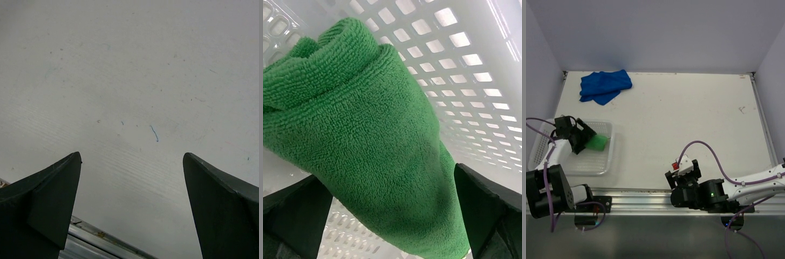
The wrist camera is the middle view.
To reach the green towel at (344,124), the hand has to go left.
